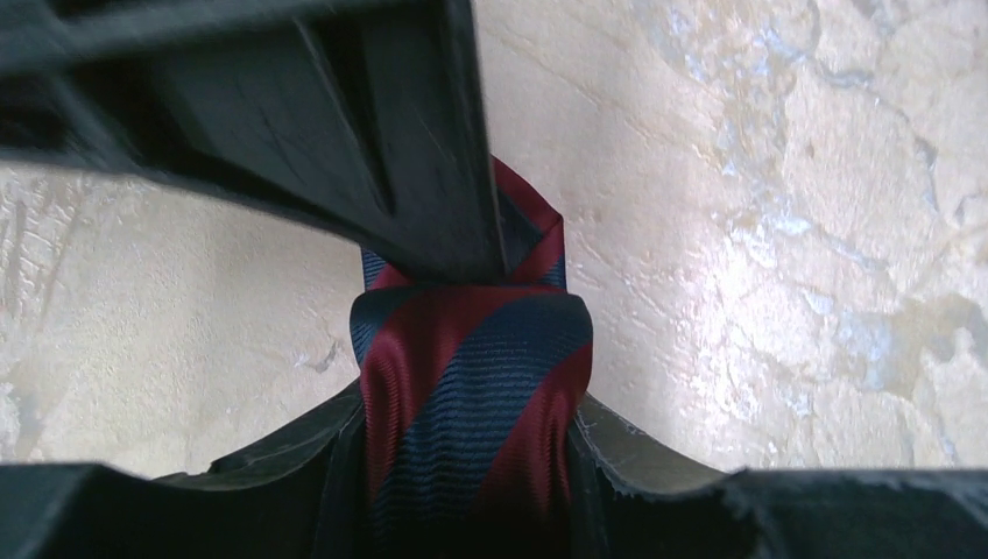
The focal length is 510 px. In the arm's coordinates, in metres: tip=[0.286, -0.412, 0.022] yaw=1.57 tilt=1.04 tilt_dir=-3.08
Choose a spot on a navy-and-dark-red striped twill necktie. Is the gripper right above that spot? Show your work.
Navy-and-dark-red striped twill necktie: at (474, 354)
Going straight down, the gripper lands at: (475, 364)
Offset right in the image ≈ 0.006 m
Offset up in the image ≈ 0.001 m
Image right, in the arm's axes = (cos(yaw), sin(yaw)) = (cos(1.57), sin(1.57)) = (0.001, 1.000)
Image up, in the arm's axes = (-sin(yaw), cos(yaw)) = (-1.000, 0.001)
Move = offset right * image right + offset up * image up = 0.006 * (0.001, 1.000) + 0.001 * (-1.000, 0.001) = (-0.001, 0.006) m
Target = tip + move = (0.286, -0.412) + (-0.001, 0.006) = (0.285, -0.406) m
Distance to move = sqrt((-0.001)^2 + 0.006^2) = 0.006 m
Lined up (within 0.02 m)? 0.006 < 0.02, so yes
